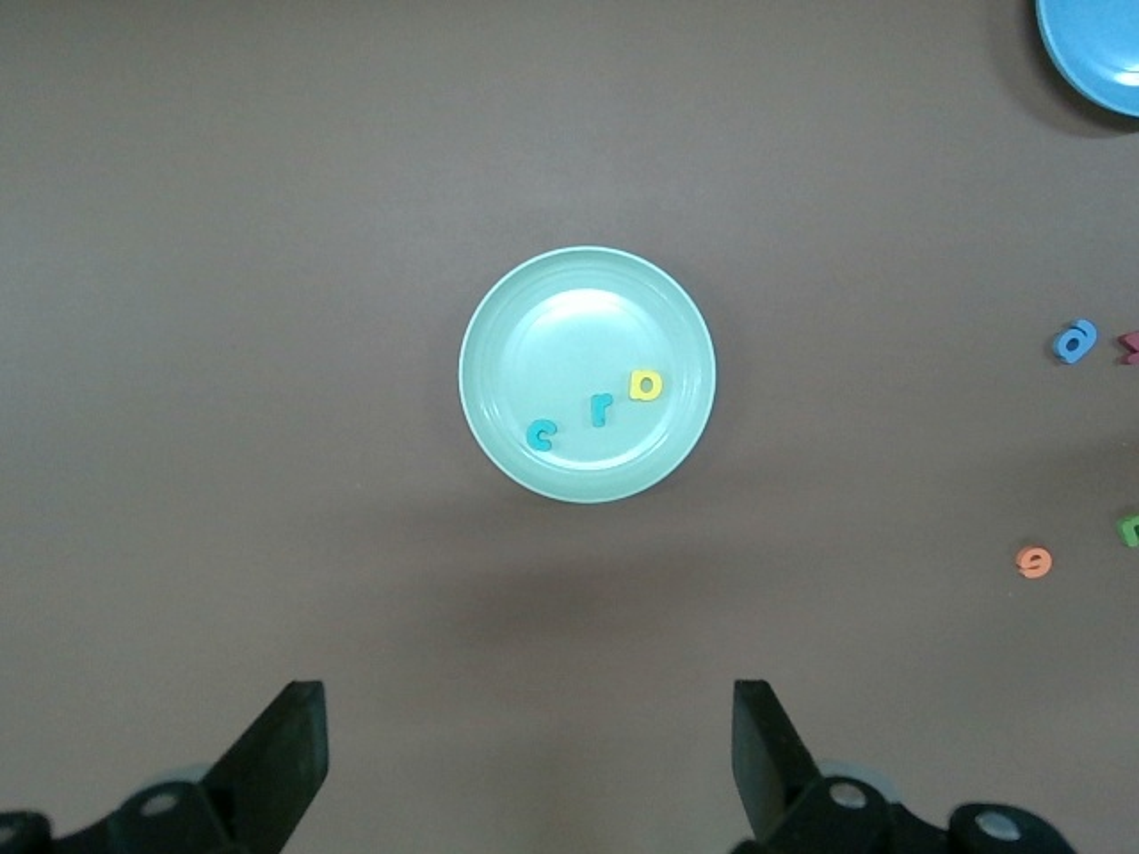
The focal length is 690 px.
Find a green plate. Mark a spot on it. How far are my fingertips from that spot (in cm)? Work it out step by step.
Where the fingertips would meet: at (531, 695), depth ≈ 16.4 cm
Green plate: at (570, 321), depth ≈ 54.4 cm
Forward = object depth − fingertip depth = 54.4 − 16.4 = 38.0 cm
Right of the fingertips ≈ 0.7 cm
Down from the fingertips ≈ -15.2 cm
Distance = √(forward² + right² + down²) = √(38.0² + 0.7² + (-15.2)²) = 40.9 cm
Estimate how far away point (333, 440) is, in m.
0.561
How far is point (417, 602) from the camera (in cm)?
57.9
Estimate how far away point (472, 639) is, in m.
0.583
